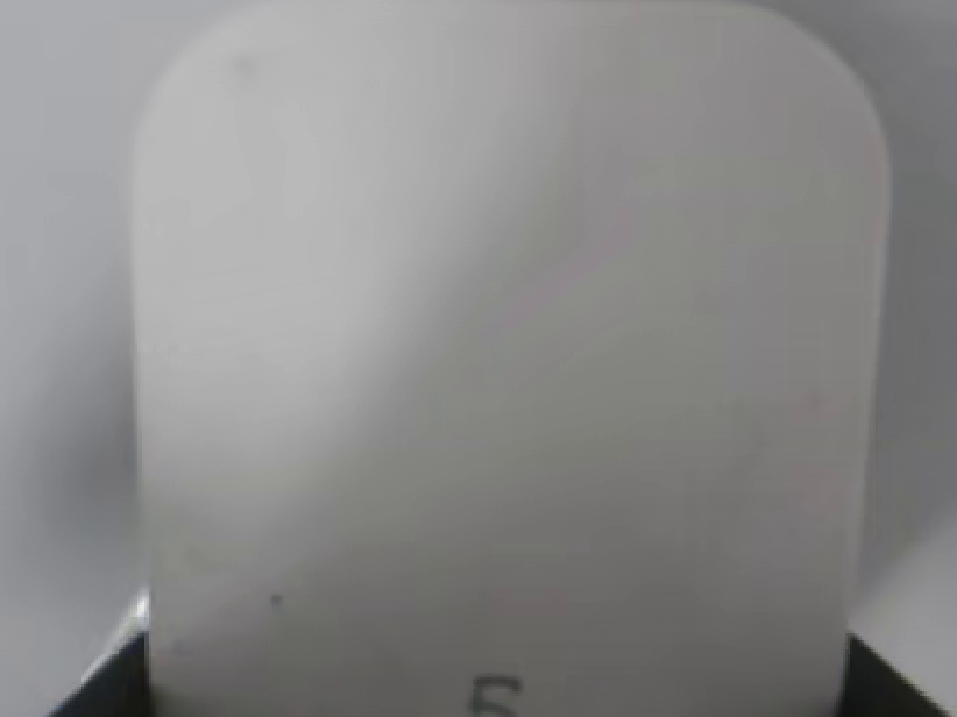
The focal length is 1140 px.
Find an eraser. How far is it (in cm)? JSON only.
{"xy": [492, 413], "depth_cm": 9.4}
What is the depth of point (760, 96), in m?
0.09
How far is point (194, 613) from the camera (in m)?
0.10
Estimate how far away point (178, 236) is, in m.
0.09
